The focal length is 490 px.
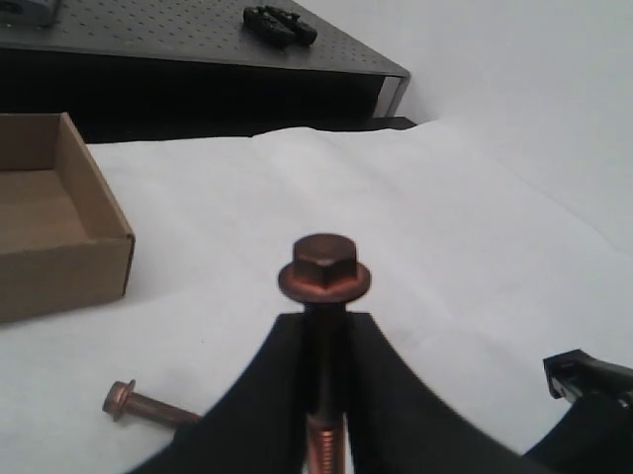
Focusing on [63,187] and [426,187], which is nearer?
[63,187]

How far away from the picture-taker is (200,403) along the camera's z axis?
0.268 m

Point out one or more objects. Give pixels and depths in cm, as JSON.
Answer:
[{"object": "bolt", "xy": [325, 269], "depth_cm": 9.5}, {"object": "worktop", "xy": [494, 246], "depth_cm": 52.9}, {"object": "cardboard box", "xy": [59, 246], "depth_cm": 25.9}]

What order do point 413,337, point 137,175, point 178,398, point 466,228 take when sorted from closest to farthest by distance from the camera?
point 178,398, point 413,337, point 137,175, point 466,228

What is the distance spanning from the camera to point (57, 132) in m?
0.370

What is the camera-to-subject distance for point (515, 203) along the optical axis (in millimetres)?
646

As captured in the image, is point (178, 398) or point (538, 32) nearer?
point (178, 398)

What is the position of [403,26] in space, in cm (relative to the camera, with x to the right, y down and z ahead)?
(14.4, -32.0, 82.5)

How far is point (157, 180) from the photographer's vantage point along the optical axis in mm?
427

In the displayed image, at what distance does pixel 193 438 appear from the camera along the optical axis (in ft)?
0.223

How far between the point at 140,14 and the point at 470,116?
489mm

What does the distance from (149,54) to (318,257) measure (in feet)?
1.535

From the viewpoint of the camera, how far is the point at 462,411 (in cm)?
32.4

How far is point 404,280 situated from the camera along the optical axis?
0.423m

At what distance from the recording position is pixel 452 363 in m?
0.358

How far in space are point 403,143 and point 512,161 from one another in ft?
0.564

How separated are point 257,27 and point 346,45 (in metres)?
0.201

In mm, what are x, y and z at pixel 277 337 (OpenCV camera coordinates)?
(-8, 25, 101)
